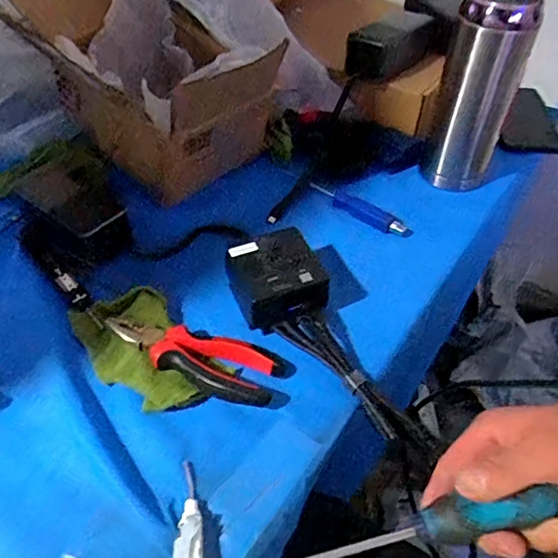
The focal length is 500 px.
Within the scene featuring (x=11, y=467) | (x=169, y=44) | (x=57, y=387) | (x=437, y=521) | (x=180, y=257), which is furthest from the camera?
(x=169, y=44)

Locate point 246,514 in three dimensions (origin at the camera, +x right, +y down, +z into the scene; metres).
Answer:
(-0.022, 0.163, 0.348)

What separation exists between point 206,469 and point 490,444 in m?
0.20

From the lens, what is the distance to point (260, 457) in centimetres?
37.5

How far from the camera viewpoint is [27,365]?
423mm

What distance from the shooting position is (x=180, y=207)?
21.62 inches

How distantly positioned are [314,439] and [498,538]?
5.43 inches

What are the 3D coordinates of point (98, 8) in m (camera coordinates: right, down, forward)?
(-0.229, -0.344, 0.640)

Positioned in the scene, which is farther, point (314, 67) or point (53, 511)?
point (314, 67)

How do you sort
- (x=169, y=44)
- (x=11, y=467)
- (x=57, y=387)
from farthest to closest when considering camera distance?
(x=169, y=44) → (x=57, y=387) → (x=11, y=467)

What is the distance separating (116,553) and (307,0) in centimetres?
72.7

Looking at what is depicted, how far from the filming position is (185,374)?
0.41 metres

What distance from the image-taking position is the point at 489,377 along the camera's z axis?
929mm

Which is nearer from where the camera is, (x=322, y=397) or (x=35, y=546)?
(x=35, y=546)

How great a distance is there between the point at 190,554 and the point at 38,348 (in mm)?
224

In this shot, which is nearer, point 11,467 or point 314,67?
point 11,467

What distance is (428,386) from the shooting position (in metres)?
0.94

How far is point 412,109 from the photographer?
0.62 m

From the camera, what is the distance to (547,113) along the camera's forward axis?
73.1 centimetres

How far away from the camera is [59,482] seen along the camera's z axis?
357mm

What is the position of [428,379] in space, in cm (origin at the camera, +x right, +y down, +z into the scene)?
(27.9, 18.7, 93.8)

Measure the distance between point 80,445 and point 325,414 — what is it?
0.612 ft

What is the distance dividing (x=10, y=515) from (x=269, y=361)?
0.21 meters
